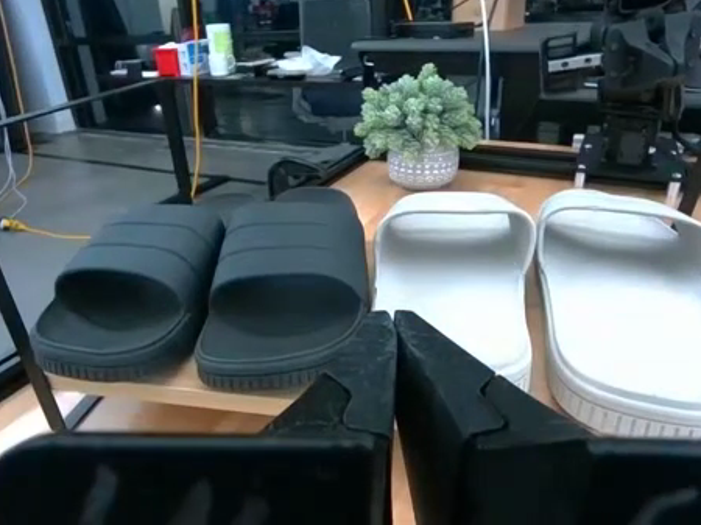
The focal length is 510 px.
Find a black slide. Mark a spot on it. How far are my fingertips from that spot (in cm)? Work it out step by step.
Where the fingertips would meet: at (390, 337), depth ≈ 11.0 cm
Black slide: at (119, 323), depth ≈ 27.6 cm
Forward = object depth - fingertip depth = 27.6 - 11.0 = 16.6 cm
Right of the fingertips ≈ -13.3 cm
Down from the fingertips ≈ 2.2 cm
Straight-line distance = √(forward² + right² + down²) = √(16.6² + (-13.3)² + 2.2²) = 21.4 cm
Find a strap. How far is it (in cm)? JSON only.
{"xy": [574, 200], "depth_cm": 35.0}
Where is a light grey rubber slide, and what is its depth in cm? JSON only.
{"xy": [642, 376], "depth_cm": 22.9}
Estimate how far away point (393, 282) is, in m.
0.31
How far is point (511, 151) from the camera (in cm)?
74.9
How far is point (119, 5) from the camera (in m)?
3.47
